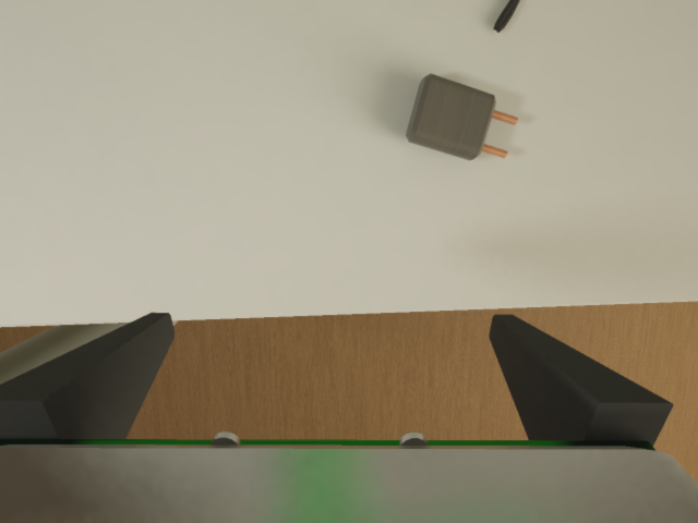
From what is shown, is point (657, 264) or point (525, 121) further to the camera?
point (657, 264)

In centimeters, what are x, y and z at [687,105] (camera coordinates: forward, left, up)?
(22.9, -21.0, 9.7)

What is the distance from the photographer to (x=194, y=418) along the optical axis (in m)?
1.18

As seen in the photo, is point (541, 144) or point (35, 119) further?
point (541, 144)

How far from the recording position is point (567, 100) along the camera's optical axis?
219 mm

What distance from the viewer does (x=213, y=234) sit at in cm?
20.6

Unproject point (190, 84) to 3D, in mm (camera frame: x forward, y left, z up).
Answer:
(192, 83, 92)

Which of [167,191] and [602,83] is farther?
[602,83]

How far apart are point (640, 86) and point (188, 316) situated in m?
0.30

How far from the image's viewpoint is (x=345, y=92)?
20.3 cm

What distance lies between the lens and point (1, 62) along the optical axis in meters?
0.18

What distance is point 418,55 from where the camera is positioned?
0.20 meters

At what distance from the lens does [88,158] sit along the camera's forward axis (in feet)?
0.63

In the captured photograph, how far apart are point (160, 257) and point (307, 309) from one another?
0.09 meters

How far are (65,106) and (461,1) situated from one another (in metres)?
0.22

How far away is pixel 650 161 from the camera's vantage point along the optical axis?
9.14 inches

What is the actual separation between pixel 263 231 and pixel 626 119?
230 millimetres
